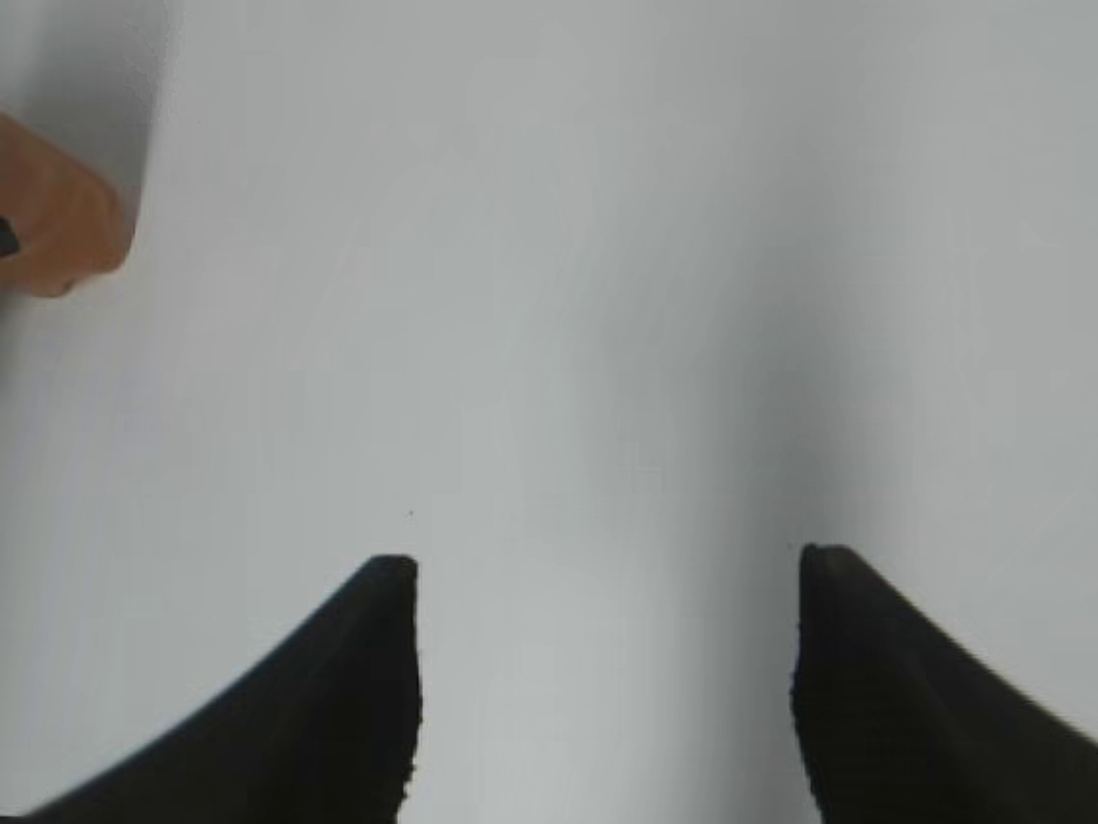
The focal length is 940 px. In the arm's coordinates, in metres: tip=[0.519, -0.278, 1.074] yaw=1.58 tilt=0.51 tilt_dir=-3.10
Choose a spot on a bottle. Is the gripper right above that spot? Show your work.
Bottle: pixel (58, 230)
Spot straight below the gripper: (611, 545)
Gap right in the picture ≈ -0.221 m
Gap up in the picture ≈ 0.129 m
Picture right, in the arm's axes = (cos(yaw), sin(yaw)) = (cos(1.58), sin(1.58)) = (-0.009, 1.000)
Picture up, in the arm's axes = (-sin(yaw), cos(yaw)) = (-1.000, -0.009)
Move = gap right × picture right + gap up × picture up = -0.221 × (-0.009, 1.000) + 0.129 × (-1.000, -0.009) = (-0.127, -0.222) m
Goal = tip + move = (0.519, -0.278) + (-0.127, -0.222) = (0.392, -0.500) m
Distance to move = √((-0.127)² + (-0.222)²) = 0.256 m
Lined up (within 0.02 m)? 0.256 ≥ 0.02, so no
